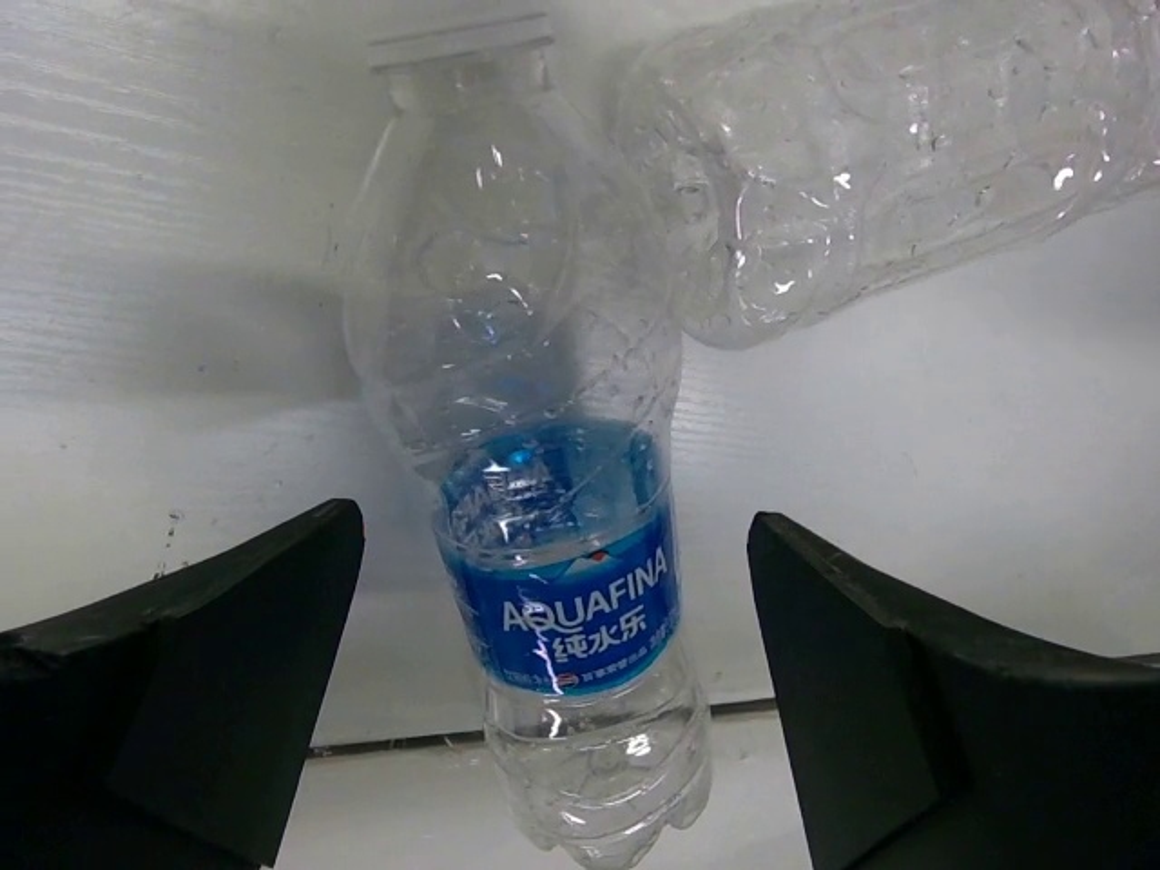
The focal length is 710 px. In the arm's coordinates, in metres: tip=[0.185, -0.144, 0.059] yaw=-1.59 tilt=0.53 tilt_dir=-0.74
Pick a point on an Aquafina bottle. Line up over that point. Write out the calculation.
Aquafina bottle: pixel (562, 599)
Spot straight below the gripper: (551, 521)
Offset right in the image: about -0.002 m
Offset up in the image: about -0.012 m
Image right, in the arm's axes = (cos(yaw), sin(yaw)) = (cos(-1.59), sin(-1.59)) = (-0.019, -1.000)
Image up, in the arm's axes = (-sin(yaw), cos(yaw)) = (1.000, -0.019)
Move = offset right * image right + offset up * image up = -0.002 * (-0.019, -1.000) + (-0.012) * (1.000, -0.019) = (-0.012, 0.002) m
New position = tip + move = (0.185, -0.144) + (-0.012, 0.002) = (0.173, -0.142) m
Length of the move = sqrt((-0.012)^2 + 0.002^2) = 0.012 m
Lined up before the move (within 0.02 m)? 0.012 < 0.02, so yes
